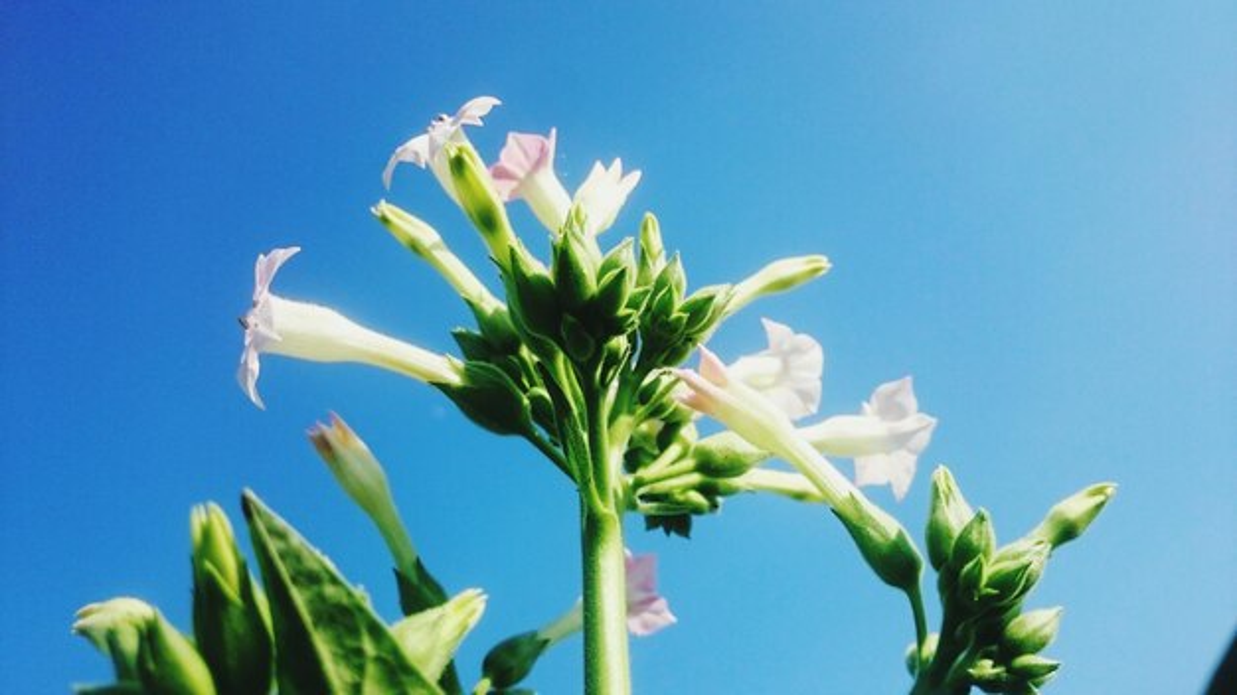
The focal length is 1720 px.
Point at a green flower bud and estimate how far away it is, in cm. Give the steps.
Location: (481, 200)
Edges: (453, 143), (508, 265)
Size in pixels = sqrt((508 - 453)^2 + (265 - 143)^2) = 134 px
Actual size ≈ 2.5 cm
Depth = focal length * actual size / size in pixels = 1720 * 2.5 / 134 = 32.1 cm
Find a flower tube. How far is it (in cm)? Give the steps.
Location: (325, 336)
Edges: (246, 314), (461, 376)
Size in pixels = sqrt((461 - 246)^2 + (376 - 314)^2) = 224 px
Actual size ≈ 4.2 cm
Depth = focal length * actual size / size in pixels = 1720 * 4.2 / 224 = 32.2 cm
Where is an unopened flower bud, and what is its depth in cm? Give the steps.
Location: (777, 279)
Edges: (726, 307), (826, 259)
Size in pixels = sqrt((826 - 726)^2 + (307 - 259)^2) = 111 px
Actual size ≈ 2.3 cm
Depth = focal length * actual size / size in pixels = 1720 * 2.3 / 111 = 35.6 cm
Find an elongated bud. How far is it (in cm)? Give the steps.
Location: (376, 508)
Edges: (330, 415), (431, 607)
Size in pixels = sqrt((431 - 330)^2 + (607 - 415)^2) = 217 px
Actual size ≈ 4.1 cm
Depth = focal length * actual size / size in pixels = 1720 * 4.1 / 217 = 32.5 cm
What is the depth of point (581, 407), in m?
0.299
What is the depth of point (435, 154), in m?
0.331
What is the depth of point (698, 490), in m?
0.318
